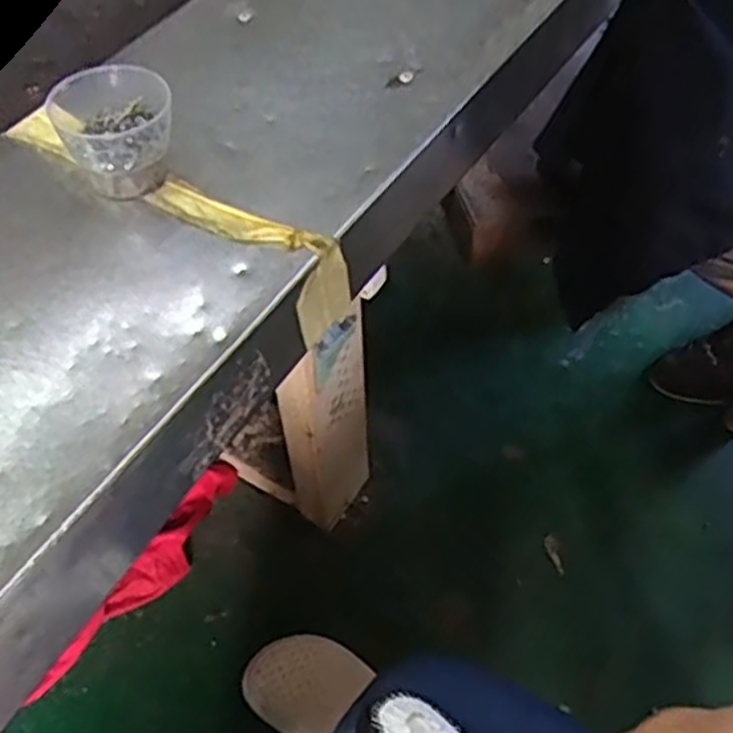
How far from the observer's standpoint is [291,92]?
52.8 cm

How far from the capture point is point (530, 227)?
1287 mm

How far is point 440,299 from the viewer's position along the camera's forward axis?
1290 mm

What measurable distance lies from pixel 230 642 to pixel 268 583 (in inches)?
3.26

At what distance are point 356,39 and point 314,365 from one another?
30.8 centimetres

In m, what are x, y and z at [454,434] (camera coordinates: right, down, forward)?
(0.125, 0.097, 1.167)

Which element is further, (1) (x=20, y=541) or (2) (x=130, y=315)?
(2) (x=130, y=315)

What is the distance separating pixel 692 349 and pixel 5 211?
3.194 feet

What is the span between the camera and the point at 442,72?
532 millimetres

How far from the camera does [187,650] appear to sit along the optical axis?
1000mm

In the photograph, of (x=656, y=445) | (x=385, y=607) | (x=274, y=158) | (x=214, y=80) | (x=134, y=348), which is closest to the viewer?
(x=134, y=348)

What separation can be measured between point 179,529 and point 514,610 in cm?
43.4

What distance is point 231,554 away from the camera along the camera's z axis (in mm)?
1062

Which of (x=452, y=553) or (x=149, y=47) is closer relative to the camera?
(x=149, y=47)

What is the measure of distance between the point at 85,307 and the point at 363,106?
0.22 meters

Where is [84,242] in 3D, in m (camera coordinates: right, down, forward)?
(-0.152, -0.067, 0.447)

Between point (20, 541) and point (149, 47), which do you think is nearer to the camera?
point (20, 541)

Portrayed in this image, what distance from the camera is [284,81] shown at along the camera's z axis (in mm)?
534

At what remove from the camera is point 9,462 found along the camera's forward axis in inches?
14.60

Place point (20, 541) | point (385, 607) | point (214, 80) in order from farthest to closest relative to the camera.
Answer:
1. point (385, 607)
2. point (214, 80)
3. point (20, 541)

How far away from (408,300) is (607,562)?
47.8 cm

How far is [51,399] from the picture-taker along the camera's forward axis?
38.9 cm

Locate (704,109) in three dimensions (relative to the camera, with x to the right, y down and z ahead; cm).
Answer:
(32.2, -24.5, 78.4)
